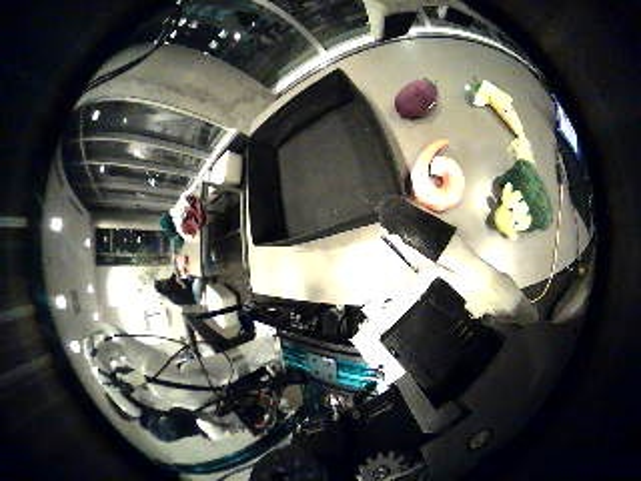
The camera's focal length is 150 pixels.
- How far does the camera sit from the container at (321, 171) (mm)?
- Maybe 434 millimetres.
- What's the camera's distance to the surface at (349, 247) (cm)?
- The depth is 39.0 centimetres.
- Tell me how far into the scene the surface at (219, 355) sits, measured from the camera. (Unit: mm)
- 325 millimetres, roughly.
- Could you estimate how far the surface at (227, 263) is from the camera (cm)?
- 212.9 centimetres or so.
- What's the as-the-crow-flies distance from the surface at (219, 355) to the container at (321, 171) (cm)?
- The distance is about 64.7 centimetres.
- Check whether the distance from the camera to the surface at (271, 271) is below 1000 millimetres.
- yes
